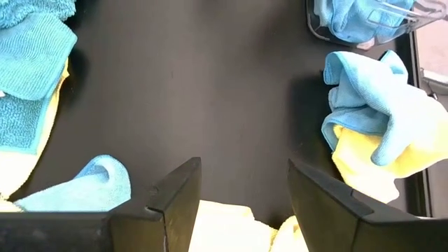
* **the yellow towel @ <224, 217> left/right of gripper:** left
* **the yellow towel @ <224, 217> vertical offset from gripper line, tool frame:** 0.14 m down
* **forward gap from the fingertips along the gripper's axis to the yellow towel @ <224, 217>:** 0.12 m
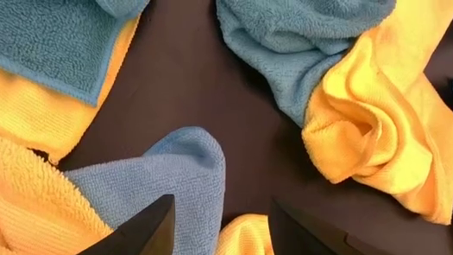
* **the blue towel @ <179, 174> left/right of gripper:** left
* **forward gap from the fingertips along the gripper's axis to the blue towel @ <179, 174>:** 0.06 m
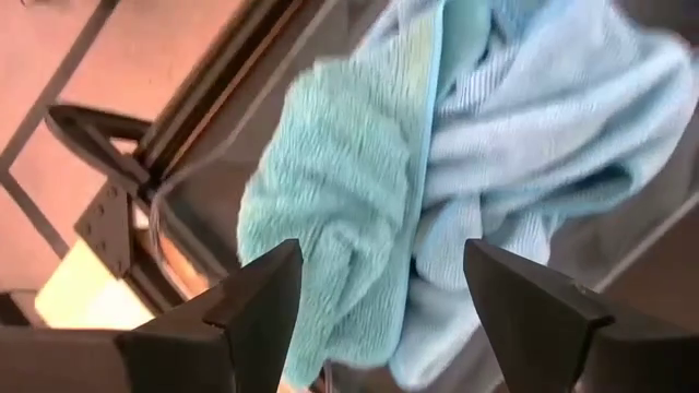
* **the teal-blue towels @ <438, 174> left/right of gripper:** right
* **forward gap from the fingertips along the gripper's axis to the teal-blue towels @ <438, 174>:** 0.07 m
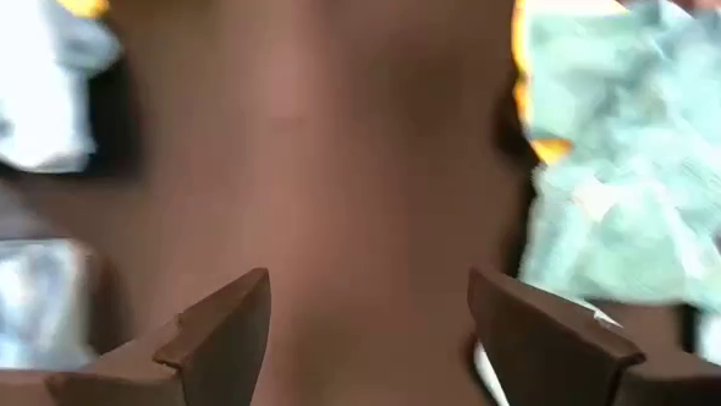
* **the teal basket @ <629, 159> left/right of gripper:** right
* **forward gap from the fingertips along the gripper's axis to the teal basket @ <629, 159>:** 0.18 m
